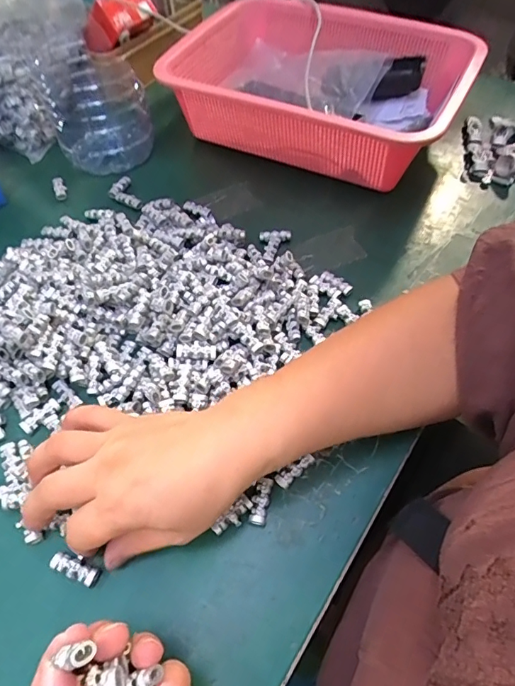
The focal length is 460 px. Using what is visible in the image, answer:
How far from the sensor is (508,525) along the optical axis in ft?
0.67

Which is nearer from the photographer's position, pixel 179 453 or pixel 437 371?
pixel 179 453

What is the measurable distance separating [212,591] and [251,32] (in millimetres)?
593

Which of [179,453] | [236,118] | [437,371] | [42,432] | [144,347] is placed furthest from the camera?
[236,118]

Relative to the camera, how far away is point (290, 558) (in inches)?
11.02

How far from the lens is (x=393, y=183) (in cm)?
45.1

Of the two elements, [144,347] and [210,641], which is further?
[144,347]

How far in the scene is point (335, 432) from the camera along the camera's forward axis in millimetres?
277

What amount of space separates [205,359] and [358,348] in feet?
0.38

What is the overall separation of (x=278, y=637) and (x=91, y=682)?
4.11 inches

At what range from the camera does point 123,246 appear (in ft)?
1.36

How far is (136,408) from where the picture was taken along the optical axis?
32.1cm

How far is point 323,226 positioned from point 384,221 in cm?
6.3

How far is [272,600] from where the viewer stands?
0.27 meters

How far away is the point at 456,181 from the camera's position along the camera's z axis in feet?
1.59

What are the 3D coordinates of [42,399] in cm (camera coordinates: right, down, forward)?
(-16.2, 4.3, 34.0)

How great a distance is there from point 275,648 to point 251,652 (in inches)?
0.54

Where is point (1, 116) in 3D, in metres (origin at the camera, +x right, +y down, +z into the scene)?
(-0.282, -0.250, 0.503)

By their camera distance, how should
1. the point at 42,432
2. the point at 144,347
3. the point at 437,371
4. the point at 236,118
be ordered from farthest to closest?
1. the point at 236,118
2. the point at 144,347
3. the point at 42,432
4. the point at 437,371

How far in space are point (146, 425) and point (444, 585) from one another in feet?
0.59

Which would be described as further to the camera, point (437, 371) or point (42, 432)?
point (42, 432)

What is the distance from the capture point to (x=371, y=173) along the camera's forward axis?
0.45 m

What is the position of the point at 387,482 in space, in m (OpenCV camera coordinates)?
(0.087, 0.094, 0.308)
